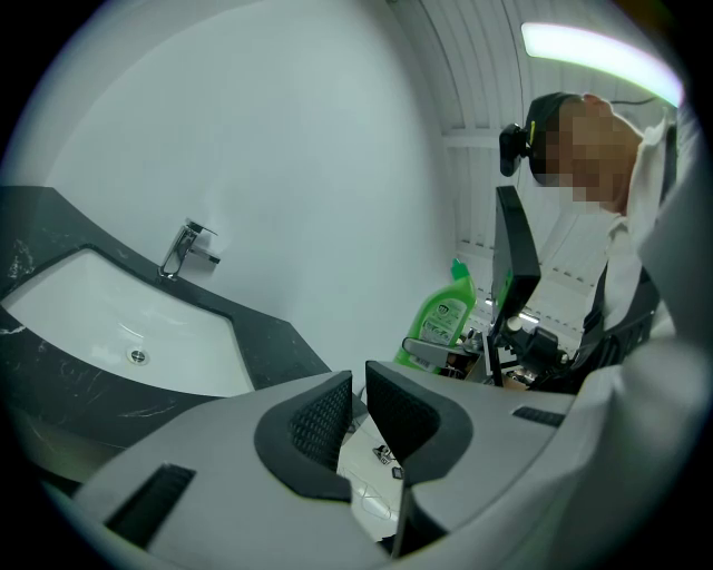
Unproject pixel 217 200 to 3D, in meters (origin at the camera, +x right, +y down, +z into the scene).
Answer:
(-0.426, -0.247, 0.392)

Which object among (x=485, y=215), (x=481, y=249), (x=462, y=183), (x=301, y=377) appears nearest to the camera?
(x=301, y=377)

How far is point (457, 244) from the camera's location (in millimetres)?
2543

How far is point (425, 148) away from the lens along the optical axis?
3.302 feet

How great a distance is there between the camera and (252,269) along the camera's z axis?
0.55 metres

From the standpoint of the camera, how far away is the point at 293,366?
0.41 metres

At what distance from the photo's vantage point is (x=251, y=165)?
417 mm

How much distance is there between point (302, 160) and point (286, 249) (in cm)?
34.4

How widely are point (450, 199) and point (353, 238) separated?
1.51m

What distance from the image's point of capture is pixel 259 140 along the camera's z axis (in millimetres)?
396

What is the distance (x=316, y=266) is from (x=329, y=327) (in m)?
0.39

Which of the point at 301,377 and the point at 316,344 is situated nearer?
the point at 301,377

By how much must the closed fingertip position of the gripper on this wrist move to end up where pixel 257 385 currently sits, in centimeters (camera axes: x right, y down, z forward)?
(-19.8, 14.3, 15.1)

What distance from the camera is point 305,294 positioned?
2.489ft

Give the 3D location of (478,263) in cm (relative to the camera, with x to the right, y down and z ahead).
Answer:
(221.1, -35.2, 271.6)

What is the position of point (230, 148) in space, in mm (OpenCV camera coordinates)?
(-385, -402, 350)

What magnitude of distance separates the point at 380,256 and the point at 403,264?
0.34 m

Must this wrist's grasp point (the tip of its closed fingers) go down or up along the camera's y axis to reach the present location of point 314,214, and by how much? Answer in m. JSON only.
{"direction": "up", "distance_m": 0.333}

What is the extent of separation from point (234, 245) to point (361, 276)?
682 millimetres

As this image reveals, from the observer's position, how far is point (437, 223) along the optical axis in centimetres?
156.0

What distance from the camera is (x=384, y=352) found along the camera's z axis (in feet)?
5.66

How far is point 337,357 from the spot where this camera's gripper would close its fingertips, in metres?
1.13

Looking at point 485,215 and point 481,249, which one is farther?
point 481,249

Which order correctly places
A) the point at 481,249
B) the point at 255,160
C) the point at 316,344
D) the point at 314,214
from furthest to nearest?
the point at 481,249 → the point at 316,344 → the point at 314,214 → the point at 255,160

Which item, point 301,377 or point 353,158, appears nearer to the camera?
point 301,377

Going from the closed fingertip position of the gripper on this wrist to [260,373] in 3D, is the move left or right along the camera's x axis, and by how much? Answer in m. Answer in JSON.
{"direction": "left", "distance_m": 0.214}

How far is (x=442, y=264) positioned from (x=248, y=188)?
89.71 inches
